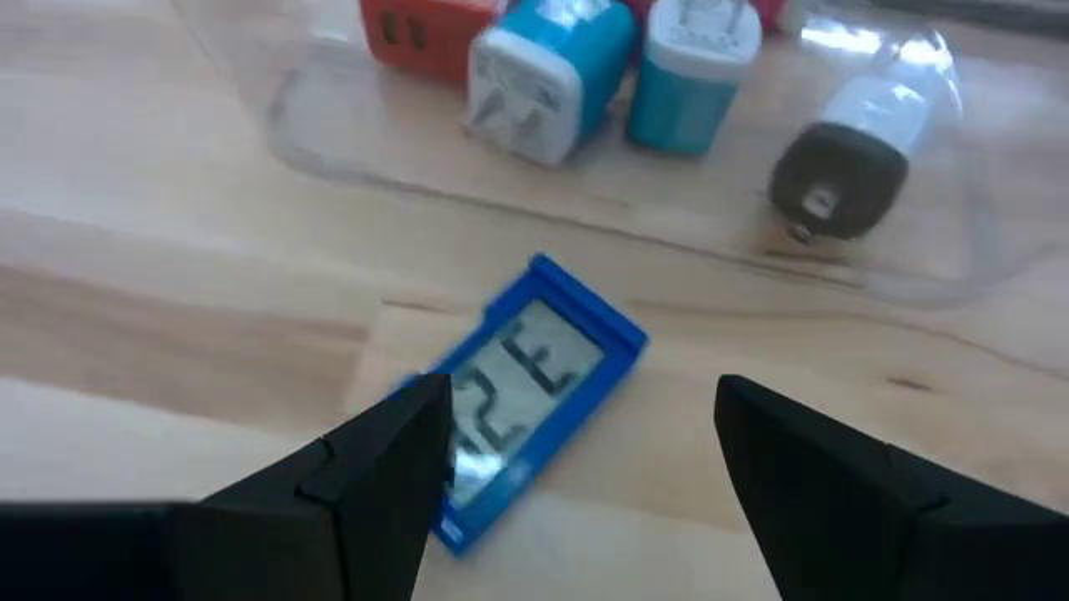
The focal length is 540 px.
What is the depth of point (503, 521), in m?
0.119
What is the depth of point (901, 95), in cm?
14.4
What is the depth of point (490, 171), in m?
0.166
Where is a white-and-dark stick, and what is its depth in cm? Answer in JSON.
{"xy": [844, 151], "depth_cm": 13.5}
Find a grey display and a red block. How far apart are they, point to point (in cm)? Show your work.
Grey display: at (533, 388), depth ~ 12.2 cm
Red block: at (431, 30), depth ~ 16.4 cm
Difference across the image ~ 10.6 cm
Depth difference = 16.4 - 12.2 = 4.2 cm
Straight-line distance = sqrt(difference across the image**2 + depth difference**2) = sqrt(10.6**2 + 4.2**2) = 11.4 cm
